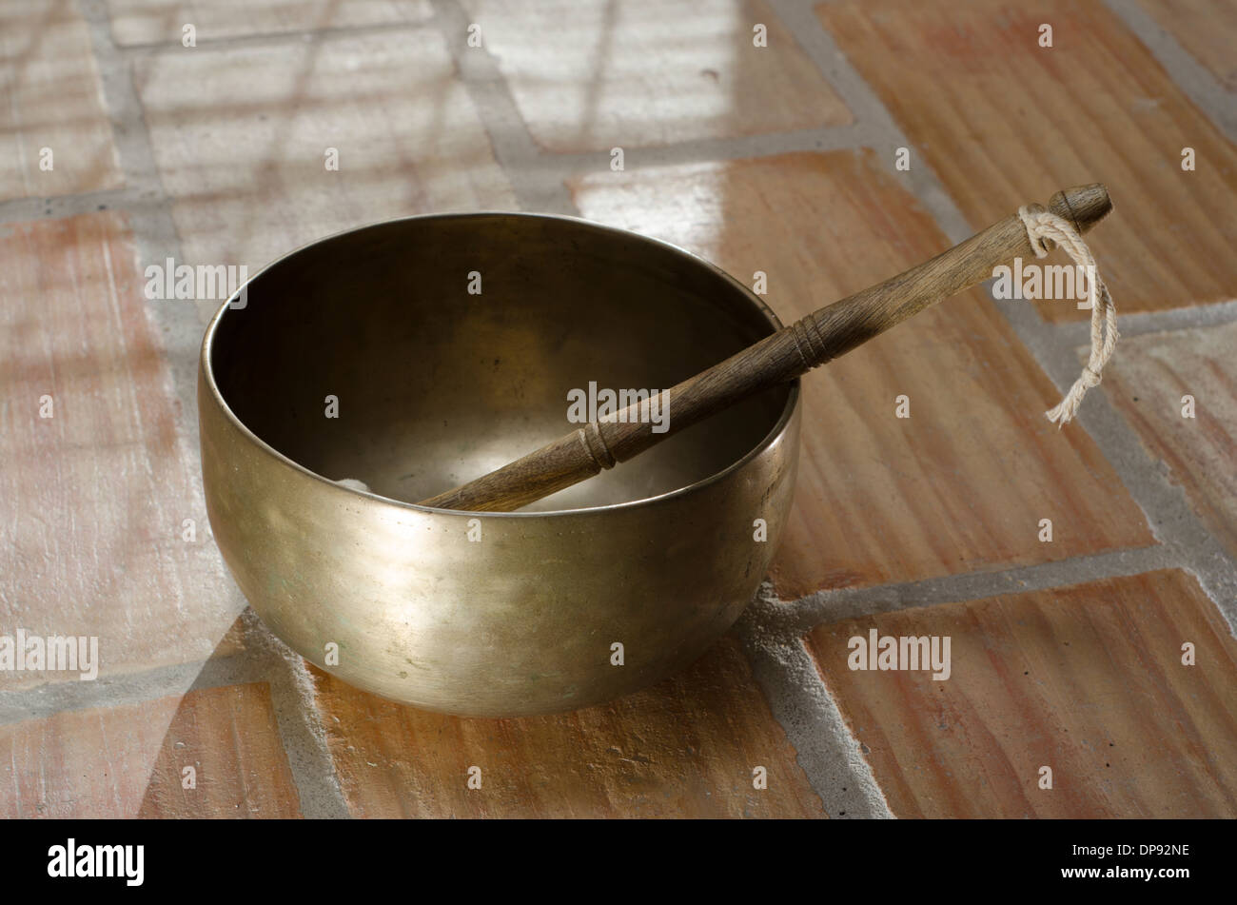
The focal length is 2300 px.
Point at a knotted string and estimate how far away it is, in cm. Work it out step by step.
Location: (1095, 293)
Edges: (1055, 214), (1072, 417)
Size in the image = √((1072 − 1055)² + (417 − 214)²) = 204 px
True size ≈ 6.2 cm
Depth = focal length × true size / size in the image = 2300 × 6.2 / 204 = 69.9 cm
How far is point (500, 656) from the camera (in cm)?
71.6
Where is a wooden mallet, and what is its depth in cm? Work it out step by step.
Location: (767, 362)
Edges: (425, 504), (1109, 198)
Size in the image = √((1109 − 425)² + (504 − 198)²) = 749 px
True size ≈ 24.3 cm
Depth = focal length × true size / size in the image = 2300 × 24.3 / 749 = 74.6 cm
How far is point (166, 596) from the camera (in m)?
0.824
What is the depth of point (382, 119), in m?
1.108
